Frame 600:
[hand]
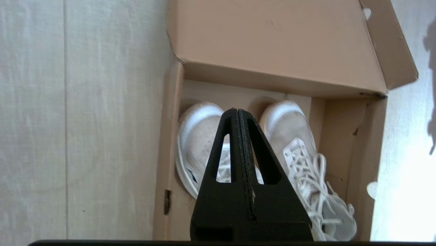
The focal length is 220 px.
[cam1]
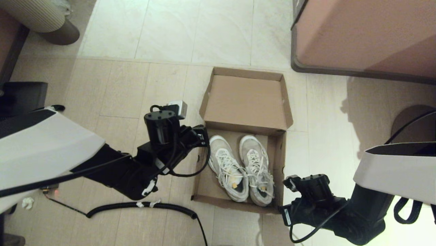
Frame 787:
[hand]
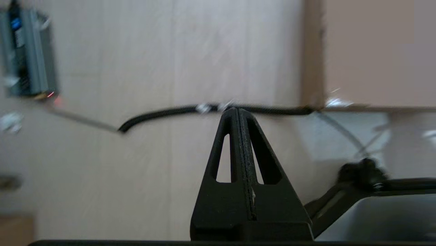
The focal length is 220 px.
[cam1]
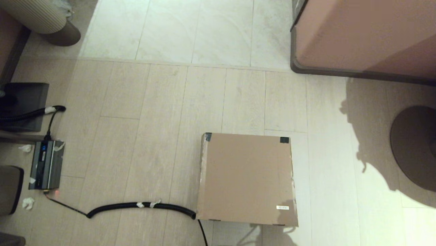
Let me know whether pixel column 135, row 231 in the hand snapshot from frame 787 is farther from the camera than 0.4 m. Yes.
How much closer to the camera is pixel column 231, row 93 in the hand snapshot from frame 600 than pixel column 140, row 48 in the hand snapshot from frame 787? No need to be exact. 0.34 m.
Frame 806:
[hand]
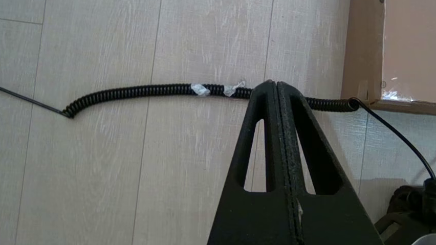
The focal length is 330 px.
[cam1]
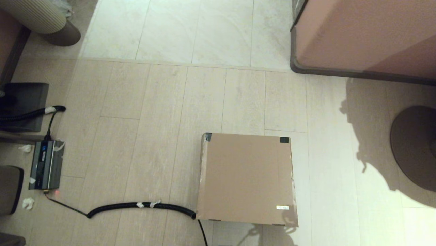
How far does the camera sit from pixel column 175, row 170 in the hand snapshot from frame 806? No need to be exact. 0.65 m.
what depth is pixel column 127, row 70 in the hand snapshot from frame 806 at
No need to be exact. 0.65 m.
